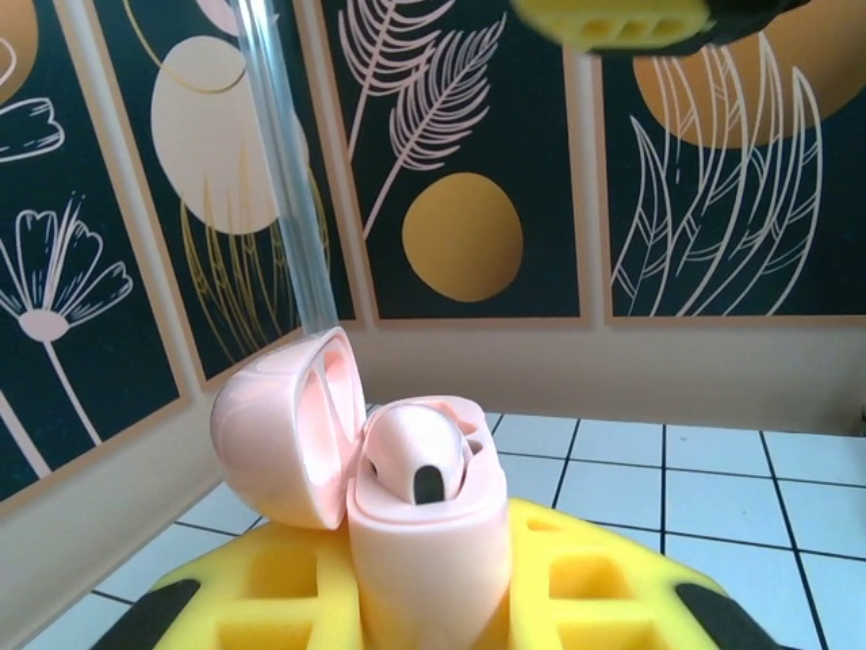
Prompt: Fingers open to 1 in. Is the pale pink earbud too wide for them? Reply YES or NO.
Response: NO.

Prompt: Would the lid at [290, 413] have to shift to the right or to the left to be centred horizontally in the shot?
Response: Right.

